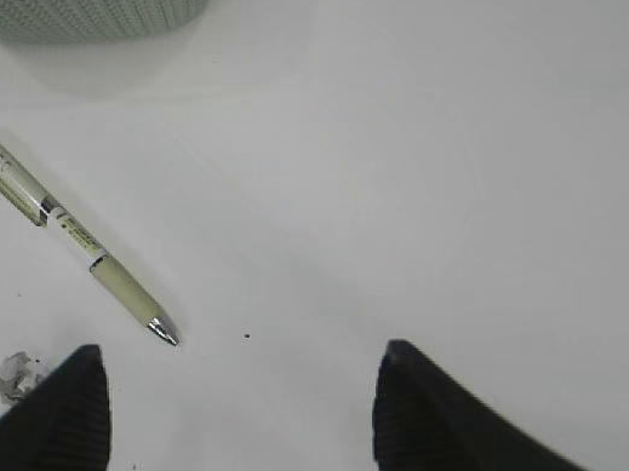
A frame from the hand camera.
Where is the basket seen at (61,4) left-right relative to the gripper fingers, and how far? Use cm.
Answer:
6.8 cm left.
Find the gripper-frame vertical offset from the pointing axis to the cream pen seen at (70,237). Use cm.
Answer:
4.5 cm down.
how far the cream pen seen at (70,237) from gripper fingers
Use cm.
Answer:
18.3 cm.
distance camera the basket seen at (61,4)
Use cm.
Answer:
24.2 cm.
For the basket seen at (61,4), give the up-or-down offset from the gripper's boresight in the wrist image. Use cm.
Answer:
5.8 cm up.
